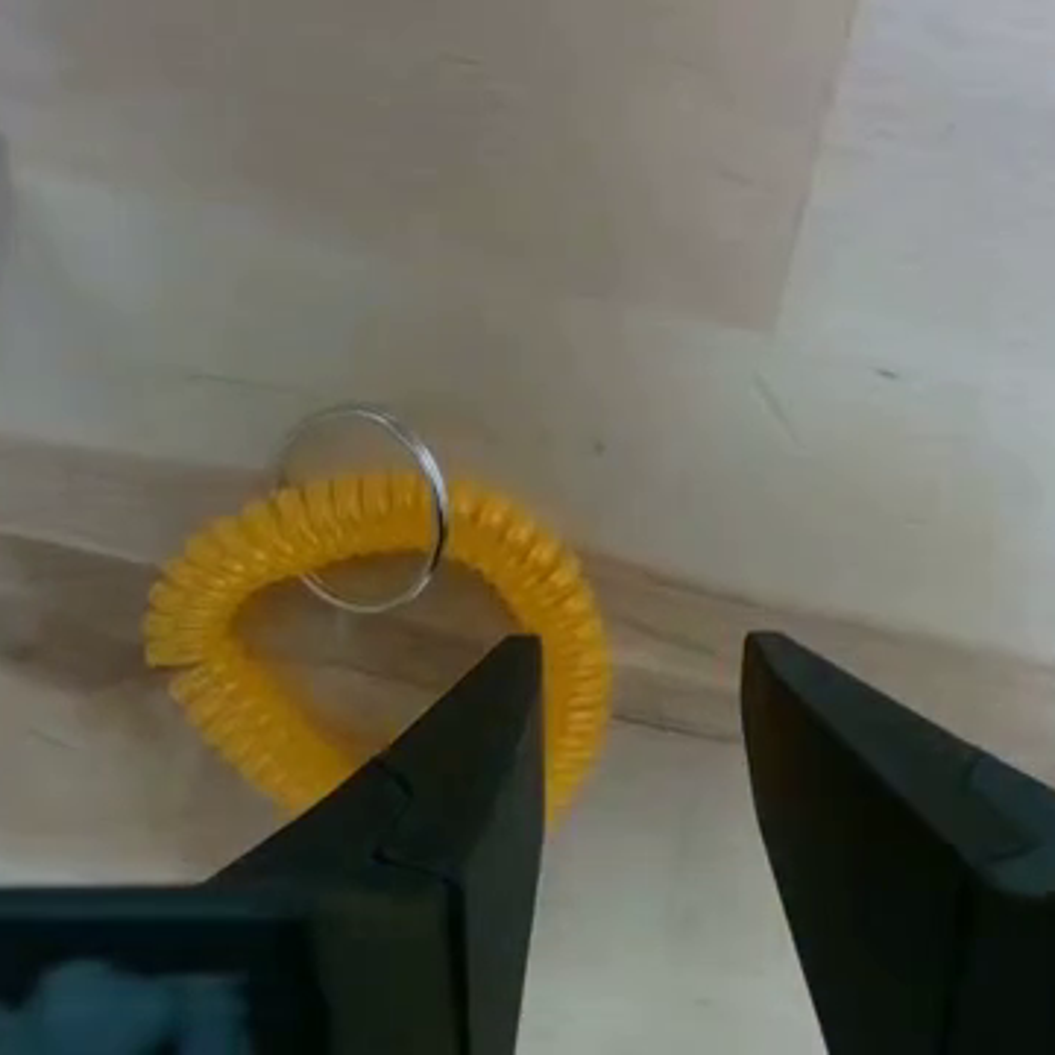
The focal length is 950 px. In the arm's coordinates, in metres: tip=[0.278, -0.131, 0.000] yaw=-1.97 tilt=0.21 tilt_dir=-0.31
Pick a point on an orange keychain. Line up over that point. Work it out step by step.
Orange keychain: pixel (373, 634)
Where the gripper would land: (656, 649)
Offset right in the picture ≈ -0.035 m
Offset up in the picture ≈ 0.003 m
Picture right, in the arm's axes = (cos(yaw), sin(yaw)) = (cos(-1.97), sin(-1.97)) = (-0.389, -0.921)
Picture up, in the arm's axes = (-sin(yaw), cos(yaw)) = (0.921, -0.389)
Move = offset right × picture right + offset up × picture up = -0.035 × (-0.389, -0.921) + 0.003 × (0.921, -0.389) = (0.016, 0.031) m
Goal = tip + move = (0.278, -0.131) + (0.016, 0.031) = (0.294, -0.100) m
Length of the move = √(0.016² + 0.031²) = 0.035 m
Lined up already (within 0.02 m)? 0.035 ≥ 0.02, so no
